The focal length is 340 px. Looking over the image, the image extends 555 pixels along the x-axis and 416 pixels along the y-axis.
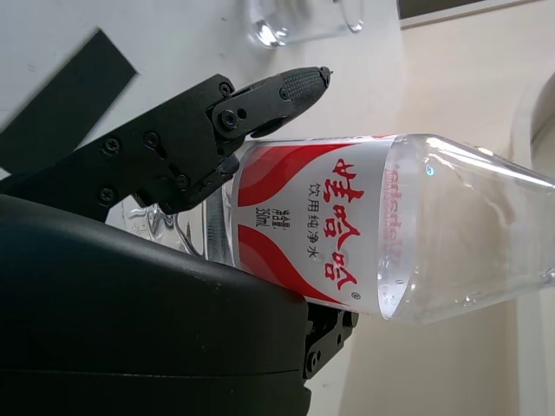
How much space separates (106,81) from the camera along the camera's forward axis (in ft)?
0.663

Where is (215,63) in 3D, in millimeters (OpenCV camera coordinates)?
(-56, -118, 275)

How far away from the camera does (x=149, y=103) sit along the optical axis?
0.227 m

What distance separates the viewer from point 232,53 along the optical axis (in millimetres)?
291

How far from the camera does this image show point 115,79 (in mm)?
207

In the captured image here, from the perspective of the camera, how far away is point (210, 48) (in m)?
0.270

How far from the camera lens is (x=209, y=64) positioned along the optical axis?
0.884ft

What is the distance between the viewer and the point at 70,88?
18.6 centimetres

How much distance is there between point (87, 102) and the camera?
0.194 metres

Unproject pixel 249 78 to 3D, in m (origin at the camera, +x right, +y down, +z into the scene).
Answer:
(-0.032, -0.119, 0.310)

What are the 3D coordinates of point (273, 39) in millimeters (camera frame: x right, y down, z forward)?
(-11, -168, 335)

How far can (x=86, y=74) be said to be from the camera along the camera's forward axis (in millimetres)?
192
